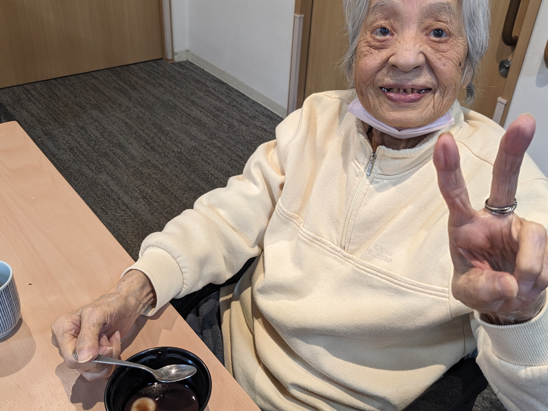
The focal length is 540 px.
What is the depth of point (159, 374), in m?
0.588
